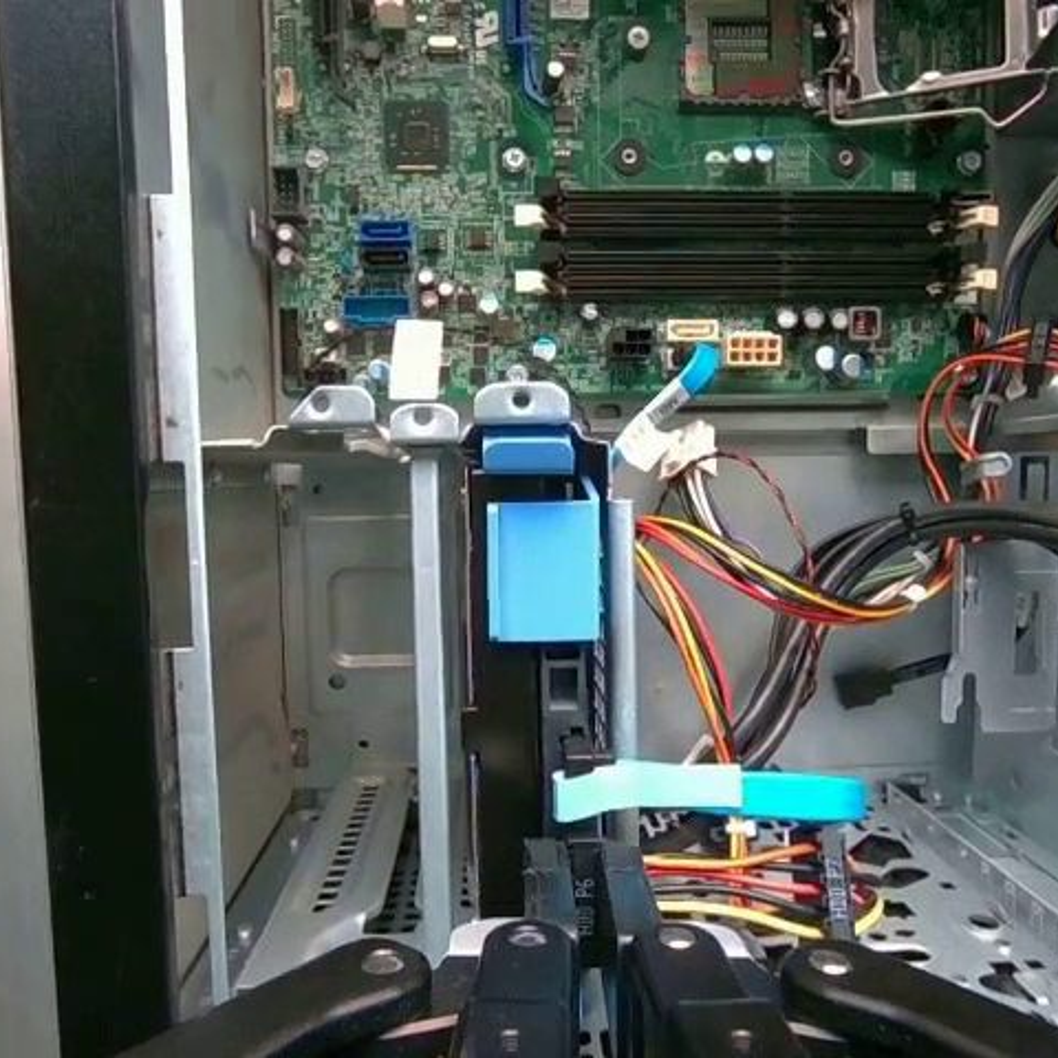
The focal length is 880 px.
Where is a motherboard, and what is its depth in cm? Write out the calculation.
Location: (598, 186)
Opposite edges: (274, 199), (984, 199)
Apparent size = 984 − 274 = 710 px
Physical size ≈ 23.5 cm
Distance = focal length × physical size / apparent size = 880 × 23.5 / 710 = 29.1 cm
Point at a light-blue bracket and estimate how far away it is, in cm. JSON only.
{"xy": [629, 783], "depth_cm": 15.6}
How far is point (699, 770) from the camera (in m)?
0.158
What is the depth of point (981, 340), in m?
0.294
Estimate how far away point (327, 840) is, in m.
0.253
